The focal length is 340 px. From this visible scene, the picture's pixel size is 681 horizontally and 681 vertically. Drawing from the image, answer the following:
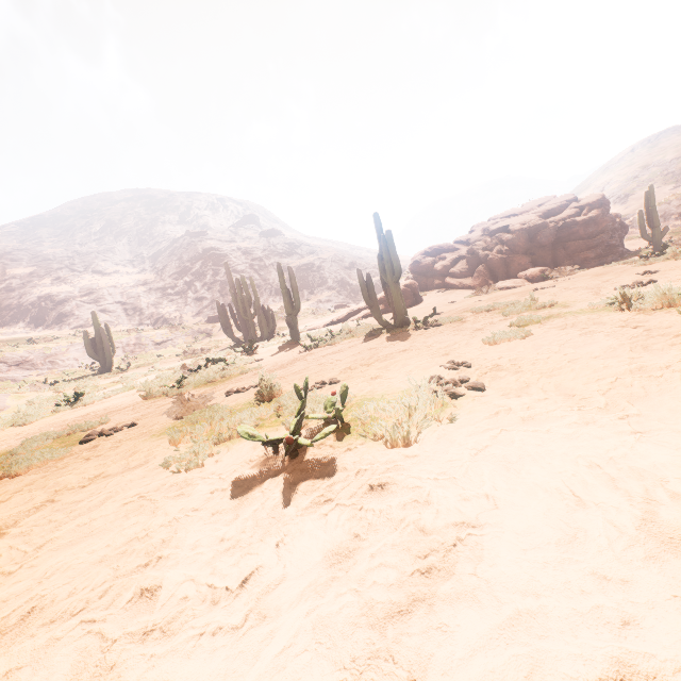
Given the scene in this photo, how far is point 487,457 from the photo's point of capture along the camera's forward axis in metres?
2.36

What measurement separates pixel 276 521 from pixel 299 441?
704mm

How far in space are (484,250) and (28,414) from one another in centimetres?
2233

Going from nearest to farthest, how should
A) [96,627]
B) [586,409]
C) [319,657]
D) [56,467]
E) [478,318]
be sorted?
[319,657] → [96,627] → [586,409] → [56,467] → [478,318]

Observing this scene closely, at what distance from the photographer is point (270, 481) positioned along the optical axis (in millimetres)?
2688

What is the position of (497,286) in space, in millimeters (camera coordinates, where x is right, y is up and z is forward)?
(7433, 2545, 16125)

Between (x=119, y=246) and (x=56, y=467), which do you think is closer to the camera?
(x=56, y=467)

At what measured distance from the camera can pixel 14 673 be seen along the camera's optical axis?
1520 mm

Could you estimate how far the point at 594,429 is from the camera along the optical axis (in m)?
2.35

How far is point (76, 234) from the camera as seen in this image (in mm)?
75312

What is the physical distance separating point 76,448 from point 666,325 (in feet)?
28.7

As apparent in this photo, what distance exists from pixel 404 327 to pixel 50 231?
319 feet

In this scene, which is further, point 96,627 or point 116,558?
point 116,558

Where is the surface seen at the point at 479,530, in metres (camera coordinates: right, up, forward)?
(0.70, -0.96, 1.71)

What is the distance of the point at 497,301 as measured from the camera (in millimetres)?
11945

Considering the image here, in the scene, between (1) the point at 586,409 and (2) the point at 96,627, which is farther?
(1) the point at 586,409

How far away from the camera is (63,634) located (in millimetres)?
1660

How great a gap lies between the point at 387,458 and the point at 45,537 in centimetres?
277

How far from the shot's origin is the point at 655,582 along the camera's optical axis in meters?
1.24

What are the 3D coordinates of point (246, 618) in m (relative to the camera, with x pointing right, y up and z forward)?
(-0.41, -1.21, 1.48)

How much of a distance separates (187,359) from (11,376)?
40.6 feet

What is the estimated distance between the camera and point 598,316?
5.94 metres

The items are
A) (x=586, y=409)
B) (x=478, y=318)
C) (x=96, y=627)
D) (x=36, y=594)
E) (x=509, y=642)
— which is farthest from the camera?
(x=478, y=318)
